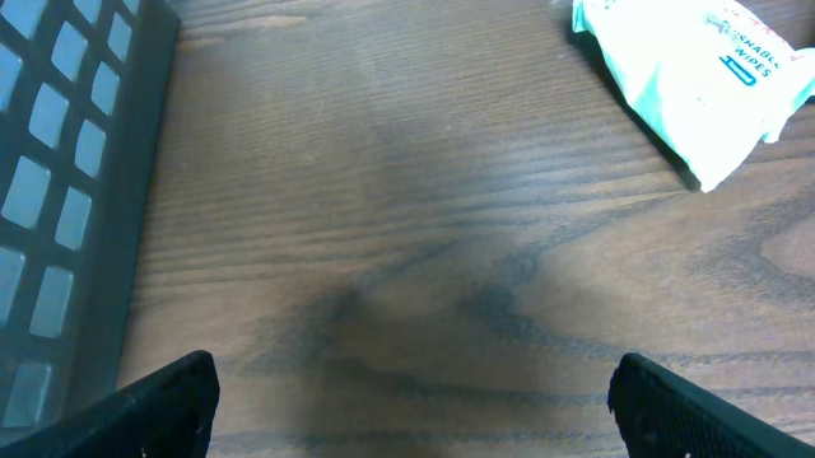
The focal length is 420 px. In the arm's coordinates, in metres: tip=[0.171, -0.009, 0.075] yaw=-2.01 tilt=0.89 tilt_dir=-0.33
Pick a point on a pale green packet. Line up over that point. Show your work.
Pale green packet: pixel (715, 80)
Spot straight below the gripper: (436, 393)
Error right in the image ≈ 0.130 m
Error up in the image ≈ 0.128 m
Image right, in the arm's axes = (cos(yaw), sin(yaw)) = (cos(-2.01), sin(-2.01)) = (-0.425, -0.905)
Image up, in the arm's axes = (-sin(yaw), cos(yaw)) = (0.905, -0.425)
Move = error right · image right + error up · image up = 0.130 · (-0.425, -0.905) + 0.128 · (0.905, -0.425) = (0.061, -0.172) m
Goal = tip + move = (0.171, -0.009) + (0.061, -0.172) = (0.232, -0.181) m
Length of the move = √(0.061² + (-0.172)²) = 0.182 m
Lined up already (within 0.02 m)? 0.182 ≥ 0.02, so no
